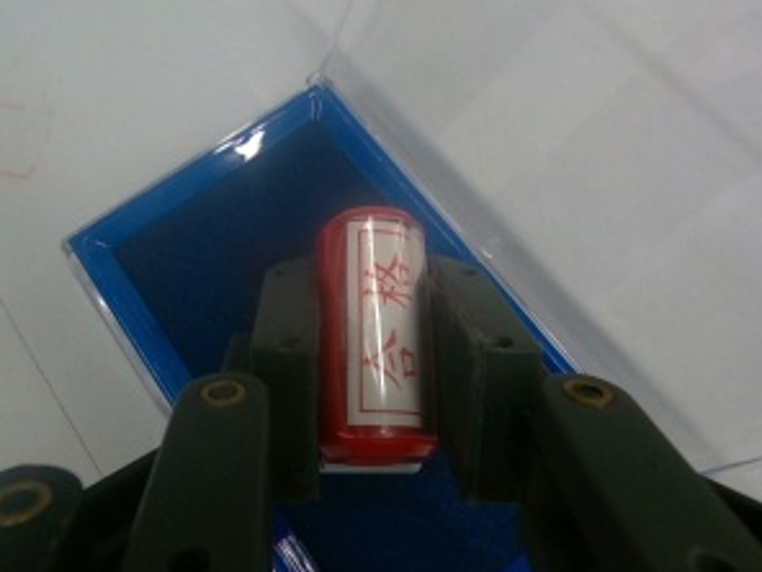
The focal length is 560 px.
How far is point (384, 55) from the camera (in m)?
0.18
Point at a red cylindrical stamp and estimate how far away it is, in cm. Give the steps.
Position in the image: (371, 261)
Opposite edges: (373, 207), (377, 464)
Size in pixels = sqrt((377 - 373)^2 + (464 - 207)^2) = 257 px
True size ≈ 4.3 cm
Distance = focal length * true size / size in pixels = 560 * 4.3 / 257 = 9.4 cm
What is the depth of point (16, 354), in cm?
15.2
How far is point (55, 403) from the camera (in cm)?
14.8
